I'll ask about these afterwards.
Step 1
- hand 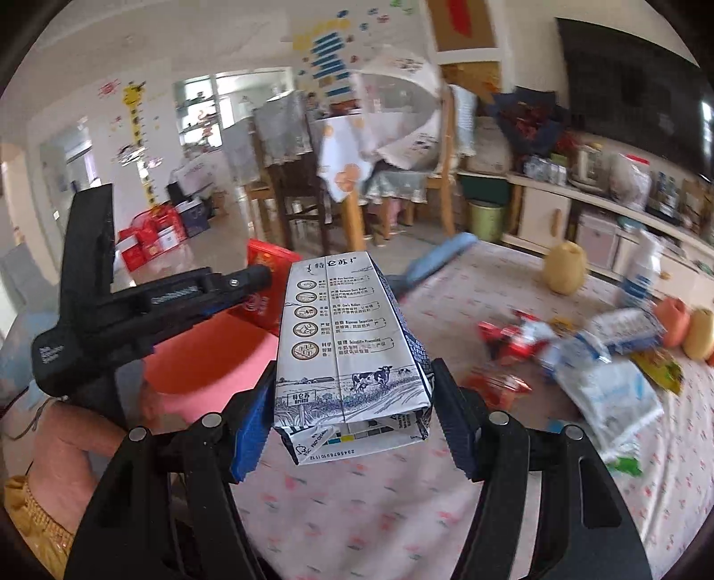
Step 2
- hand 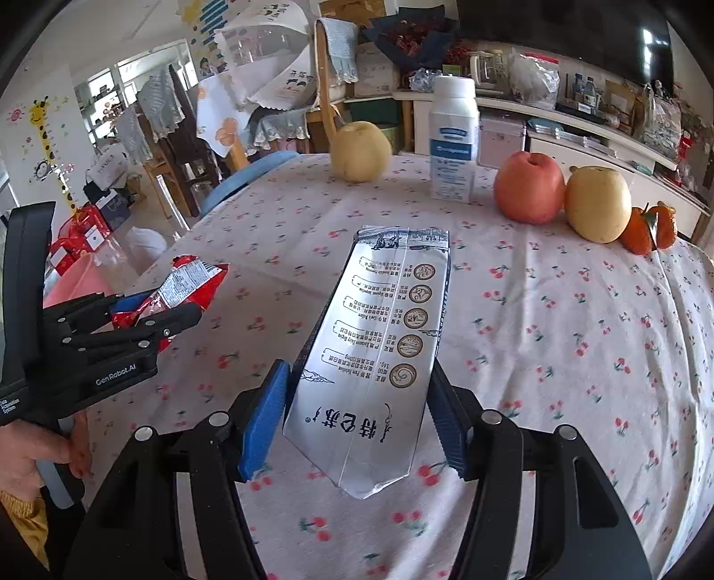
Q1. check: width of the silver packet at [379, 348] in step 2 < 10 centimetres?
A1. yes

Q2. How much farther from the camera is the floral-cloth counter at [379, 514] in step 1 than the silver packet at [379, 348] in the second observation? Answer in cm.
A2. 4.5 centimetres

